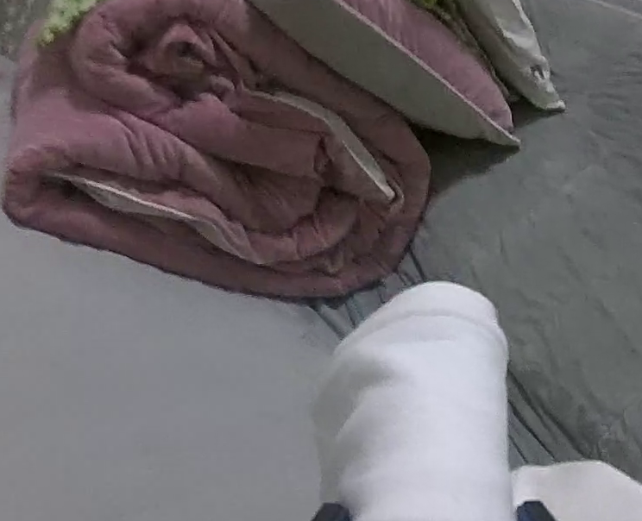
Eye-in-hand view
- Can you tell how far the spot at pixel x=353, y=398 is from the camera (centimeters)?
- Roughly 15.3 centimeters.
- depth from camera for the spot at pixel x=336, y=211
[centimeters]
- 79.6 centimeters from the camera.
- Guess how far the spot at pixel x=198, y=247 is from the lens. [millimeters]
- Depth: 711 millimeters.
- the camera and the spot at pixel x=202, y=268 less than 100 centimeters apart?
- yes
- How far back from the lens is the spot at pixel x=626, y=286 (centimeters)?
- About 62.0 centimeters.
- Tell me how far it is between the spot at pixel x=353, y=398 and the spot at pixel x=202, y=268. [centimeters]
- approx 58.3 centimeters
